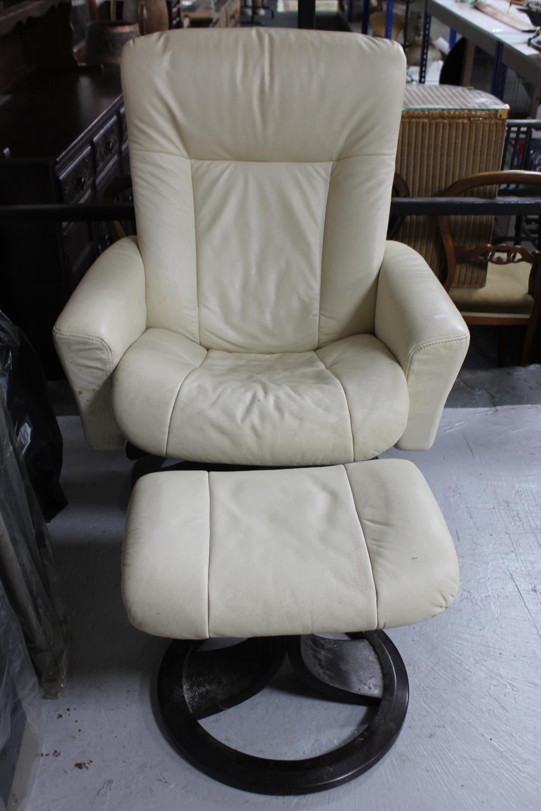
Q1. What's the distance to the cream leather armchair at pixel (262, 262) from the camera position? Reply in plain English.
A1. About 222 centimetres from the camera.

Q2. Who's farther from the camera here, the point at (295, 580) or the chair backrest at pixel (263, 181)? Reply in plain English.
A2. My answer is the chair backrest at pixel (263, 181).

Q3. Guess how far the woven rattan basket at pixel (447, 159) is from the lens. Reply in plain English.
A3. 247 centimetres from the camera.

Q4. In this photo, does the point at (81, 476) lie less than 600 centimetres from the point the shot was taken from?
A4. yes

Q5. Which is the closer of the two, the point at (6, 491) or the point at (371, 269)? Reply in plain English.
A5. The point at (6, 491) is closer.

